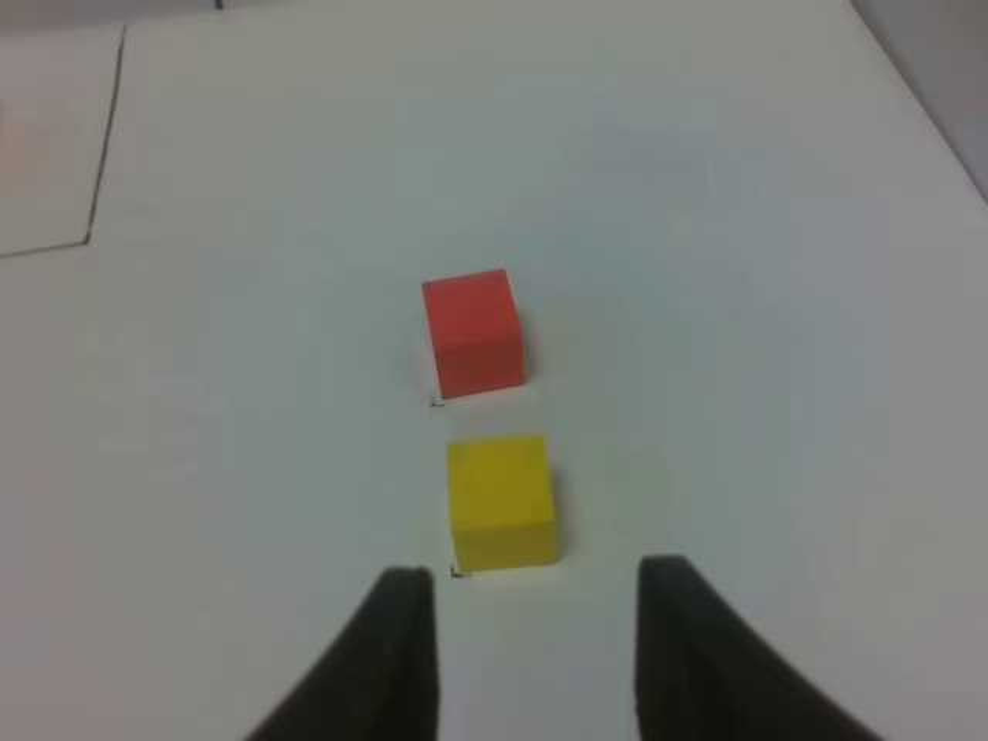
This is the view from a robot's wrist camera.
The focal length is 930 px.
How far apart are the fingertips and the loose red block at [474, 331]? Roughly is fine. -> 0.30 metres
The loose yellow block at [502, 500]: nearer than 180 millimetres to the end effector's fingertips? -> No
